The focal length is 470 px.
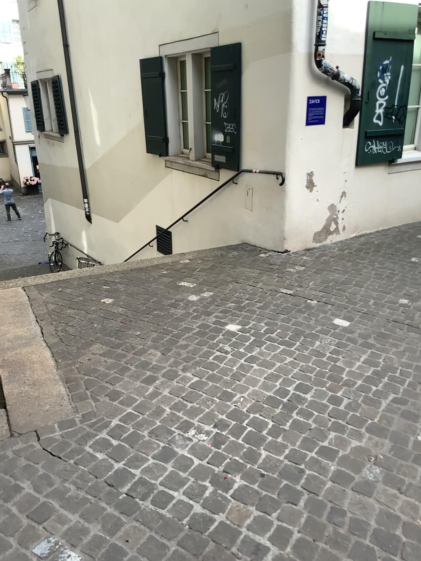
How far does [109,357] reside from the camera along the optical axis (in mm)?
3072

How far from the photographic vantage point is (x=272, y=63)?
4.93 metres

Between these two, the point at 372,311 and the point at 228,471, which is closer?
the point at 228,471

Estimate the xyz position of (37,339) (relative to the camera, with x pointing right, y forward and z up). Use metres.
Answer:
(-1.23, 3.33, -0.47)

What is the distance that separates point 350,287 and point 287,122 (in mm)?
1863

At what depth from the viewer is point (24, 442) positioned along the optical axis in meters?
2.26

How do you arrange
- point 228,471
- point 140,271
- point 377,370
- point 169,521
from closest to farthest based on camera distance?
point 169,521 → point 228,471 → point 377,370 → point 140,271

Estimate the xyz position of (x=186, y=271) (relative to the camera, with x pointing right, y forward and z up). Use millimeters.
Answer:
(-230, 4605, 26)

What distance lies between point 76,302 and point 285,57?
3.20 metres

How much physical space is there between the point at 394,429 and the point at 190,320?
1691 millimetres

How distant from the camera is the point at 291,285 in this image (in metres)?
4.16

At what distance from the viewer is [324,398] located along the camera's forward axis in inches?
102

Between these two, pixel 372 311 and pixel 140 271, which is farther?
pixel 140 271

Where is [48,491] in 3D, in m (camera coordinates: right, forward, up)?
(-0.68, 1.96, -0.91)

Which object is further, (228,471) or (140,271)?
(140,271)

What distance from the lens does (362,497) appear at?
1939mm

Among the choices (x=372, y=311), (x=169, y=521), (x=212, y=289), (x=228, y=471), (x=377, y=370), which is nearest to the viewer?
(x=169, y=521)

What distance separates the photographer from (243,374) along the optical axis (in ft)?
9.28

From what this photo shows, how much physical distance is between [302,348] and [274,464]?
1.14 meters

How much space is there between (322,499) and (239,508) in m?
0.35

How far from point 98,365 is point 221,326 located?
954 mm

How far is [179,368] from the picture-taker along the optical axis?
2918 millimetres

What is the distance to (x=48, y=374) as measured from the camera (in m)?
2.88
